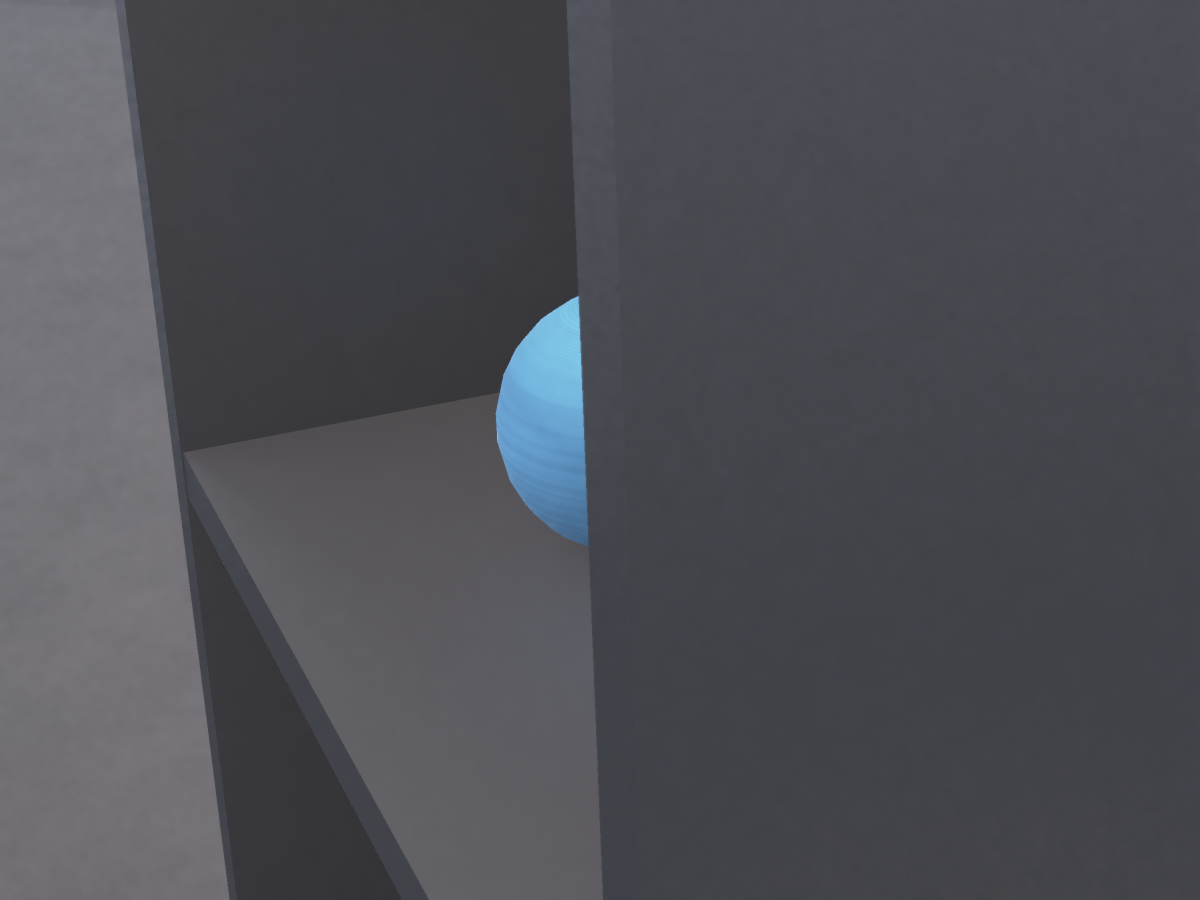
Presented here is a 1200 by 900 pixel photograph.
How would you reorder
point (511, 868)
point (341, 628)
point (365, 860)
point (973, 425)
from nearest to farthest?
point (973, 425)
point (511, 868)
point (341, 628)
point (365, 860)

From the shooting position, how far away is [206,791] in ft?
2.75

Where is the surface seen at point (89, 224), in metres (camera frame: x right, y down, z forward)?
(-0.316, -0.139, 1.407)

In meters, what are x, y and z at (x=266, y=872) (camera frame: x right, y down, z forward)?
(-0.087, 0.110, 0.591)

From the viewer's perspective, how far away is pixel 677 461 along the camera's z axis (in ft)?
0.80

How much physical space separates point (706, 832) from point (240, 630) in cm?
31.1

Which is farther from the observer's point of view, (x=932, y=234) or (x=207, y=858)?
(x=207, y=858)

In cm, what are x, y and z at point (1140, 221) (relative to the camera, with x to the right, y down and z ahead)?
(6.1, -2.6, 25.5)

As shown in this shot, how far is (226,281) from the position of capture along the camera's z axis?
523mm

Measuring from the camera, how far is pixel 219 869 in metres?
0.79

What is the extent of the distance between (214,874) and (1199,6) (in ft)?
2.01

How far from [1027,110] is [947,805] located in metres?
0.09

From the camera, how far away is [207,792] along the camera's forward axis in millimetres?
838

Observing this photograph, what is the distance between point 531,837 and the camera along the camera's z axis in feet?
1.28

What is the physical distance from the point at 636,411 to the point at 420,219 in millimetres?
303

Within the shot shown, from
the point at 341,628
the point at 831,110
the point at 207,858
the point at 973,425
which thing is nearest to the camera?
the point at 831,110

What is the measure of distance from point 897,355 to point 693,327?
0.03 metres

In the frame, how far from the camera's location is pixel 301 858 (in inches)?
23.38

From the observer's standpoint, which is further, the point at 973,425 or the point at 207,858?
the point at 207,858

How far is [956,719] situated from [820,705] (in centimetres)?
2.0

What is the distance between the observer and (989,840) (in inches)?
11.18

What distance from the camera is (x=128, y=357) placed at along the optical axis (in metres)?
1.21
